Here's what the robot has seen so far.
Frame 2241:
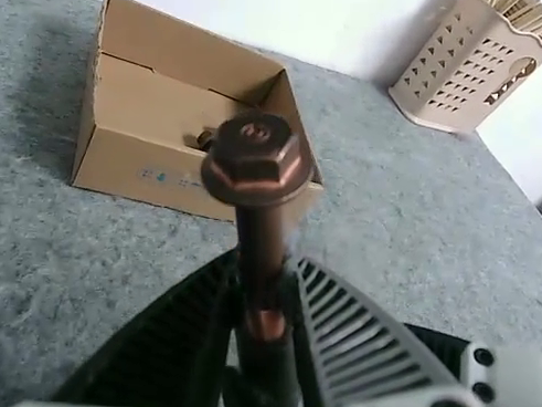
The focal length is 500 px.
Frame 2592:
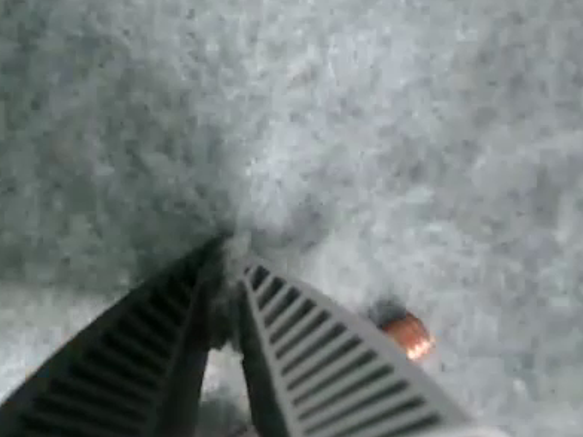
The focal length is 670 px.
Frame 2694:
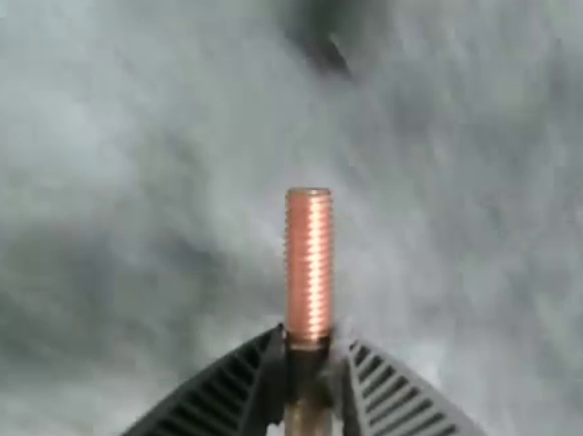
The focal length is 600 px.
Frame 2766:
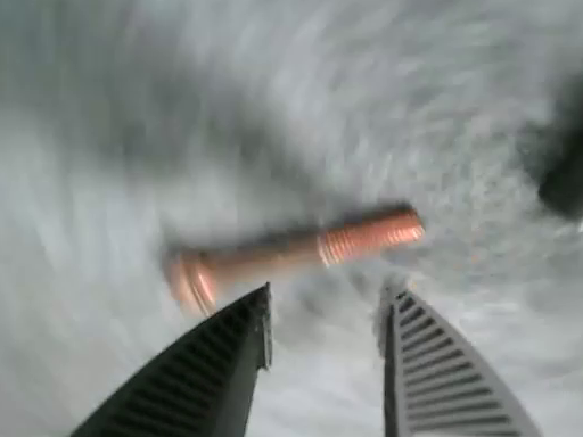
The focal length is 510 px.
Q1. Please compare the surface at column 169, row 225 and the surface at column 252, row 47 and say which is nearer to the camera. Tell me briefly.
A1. That's the surface at column 252, row 47.

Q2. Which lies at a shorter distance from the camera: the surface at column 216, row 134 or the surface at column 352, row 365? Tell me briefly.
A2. The surface at column 216, row 134 is the nearer one.

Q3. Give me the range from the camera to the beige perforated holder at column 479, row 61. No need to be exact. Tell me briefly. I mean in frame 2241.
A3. It's 570 mm away.

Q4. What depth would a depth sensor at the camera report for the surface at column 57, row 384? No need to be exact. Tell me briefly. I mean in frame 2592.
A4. The camera is 92 mm from the surface at column 57, row 384.

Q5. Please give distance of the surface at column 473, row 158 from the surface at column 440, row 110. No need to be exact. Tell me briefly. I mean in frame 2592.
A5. I'd say 11 mm.

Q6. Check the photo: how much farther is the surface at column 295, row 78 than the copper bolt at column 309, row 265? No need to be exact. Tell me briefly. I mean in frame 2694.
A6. The surface at column 295, row 78 sits 48 mm further back.

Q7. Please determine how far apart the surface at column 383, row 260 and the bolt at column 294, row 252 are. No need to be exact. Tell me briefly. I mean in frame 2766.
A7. Somewhere around 26 mm.

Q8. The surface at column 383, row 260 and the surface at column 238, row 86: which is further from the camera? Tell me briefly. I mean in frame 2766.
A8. The surface at column 383, row 260, by depth.

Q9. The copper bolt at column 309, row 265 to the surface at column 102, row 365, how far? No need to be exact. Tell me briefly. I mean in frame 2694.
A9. Around 86 mm, point to point.

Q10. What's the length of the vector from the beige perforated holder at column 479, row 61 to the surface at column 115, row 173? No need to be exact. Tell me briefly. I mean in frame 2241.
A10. ~457 mm

